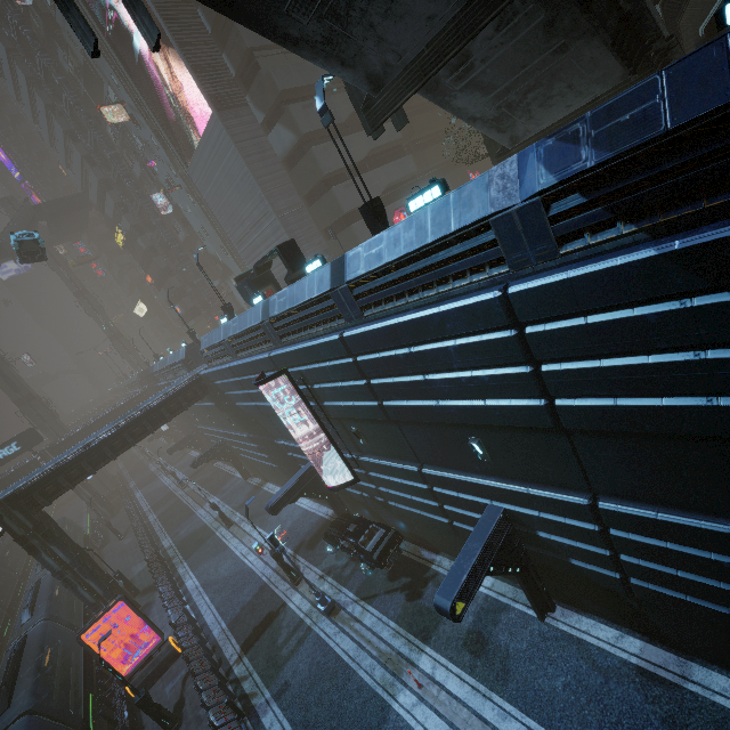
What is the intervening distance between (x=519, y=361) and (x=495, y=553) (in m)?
6.60

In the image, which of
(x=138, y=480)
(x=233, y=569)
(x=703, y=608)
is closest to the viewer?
(x=703, y=608)

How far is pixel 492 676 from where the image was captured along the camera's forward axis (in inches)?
480

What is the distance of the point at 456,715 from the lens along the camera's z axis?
38.6 feet

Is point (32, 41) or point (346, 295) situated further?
point (32, 41)

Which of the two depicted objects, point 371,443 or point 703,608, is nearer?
point 703,608

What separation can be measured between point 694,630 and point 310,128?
3223cm

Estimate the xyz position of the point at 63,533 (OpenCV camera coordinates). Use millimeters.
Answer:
(-19992, 11149, 24188)

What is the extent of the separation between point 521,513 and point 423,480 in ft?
12.7

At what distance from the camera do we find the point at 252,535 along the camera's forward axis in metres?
27.2

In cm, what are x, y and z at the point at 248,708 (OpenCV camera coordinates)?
(-499, 1468, 1558)

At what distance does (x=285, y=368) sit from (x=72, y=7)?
1140cm

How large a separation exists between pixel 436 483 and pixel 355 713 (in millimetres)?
8864

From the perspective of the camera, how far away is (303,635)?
17328 mm

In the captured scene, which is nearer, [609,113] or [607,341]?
[609,113]

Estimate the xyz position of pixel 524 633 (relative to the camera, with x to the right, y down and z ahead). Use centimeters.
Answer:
(559, 943, 1282)

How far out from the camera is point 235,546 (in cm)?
2703

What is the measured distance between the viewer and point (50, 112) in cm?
4316

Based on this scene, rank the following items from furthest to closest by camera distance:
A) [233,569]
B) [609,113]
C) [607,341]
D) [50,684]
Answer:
[233,569] > [50,684] > [607,341] > [609,113]

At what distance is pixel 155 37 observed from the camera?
745 cm

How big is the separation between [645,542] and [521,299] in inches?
267

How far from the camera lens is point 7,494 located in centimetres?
1986

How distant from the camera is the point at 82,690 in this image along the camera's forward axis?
60.6 feet
